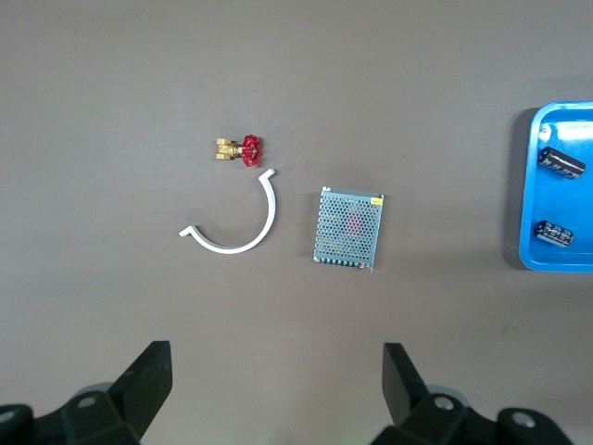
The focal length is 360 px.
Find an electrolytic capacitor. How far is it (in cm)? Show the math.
Pixel: (547, 231)
Endpoints: (536, 226), (571, 241)
Apparent size = √((571 − 536)² + (241 − 226)²) = 38 px
Real size ≈ 6.0 cm
Depth = focal length × real size ÷ apparent size = 360 × 6.0 ÷ 38 = 56.8 cm
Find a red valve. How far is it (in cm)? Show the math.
Pixel: (252, 144)
Endpoints: (251, 134), (251, 166)
Apparent size = 166 − 134 = 32 px
Real size ≈ 5.0 cm
Depth = focal length × real size ÷ apparent size = 360 × 5.0 ÷ 32 = 56.2 cm
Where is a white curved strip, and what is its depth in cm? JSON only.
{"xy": [192, 231], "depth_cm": 62.5}
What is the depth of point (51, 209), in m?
0.66
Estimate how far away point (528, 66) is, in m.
0.56
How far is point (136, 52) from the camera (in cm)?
60.8
